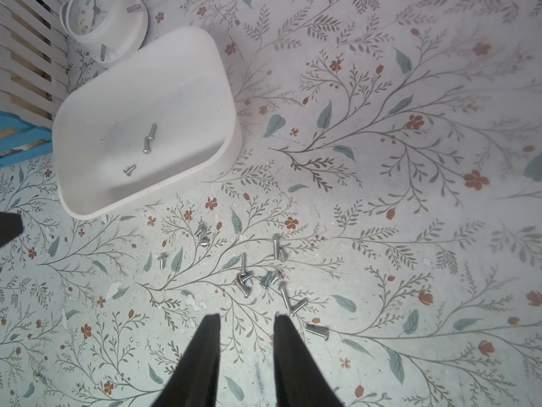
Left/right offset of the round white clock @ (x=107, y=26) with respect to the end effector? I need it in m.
Left by 0.196 m

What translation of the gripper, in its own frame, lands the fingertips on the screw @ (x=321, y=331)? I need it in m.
Right by 0.079 m; down by 0.137 m; forward by 0.096 m

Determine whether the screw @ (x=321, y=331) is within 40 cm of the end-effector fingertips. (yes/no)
Yes

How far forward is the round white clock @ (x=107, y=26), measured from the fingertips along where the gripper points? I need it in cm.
About 31.9 cm

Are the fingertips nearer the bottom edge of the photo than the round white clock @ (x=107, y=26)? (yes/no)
Yes

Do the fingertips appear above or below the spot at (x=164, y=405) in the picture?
Above

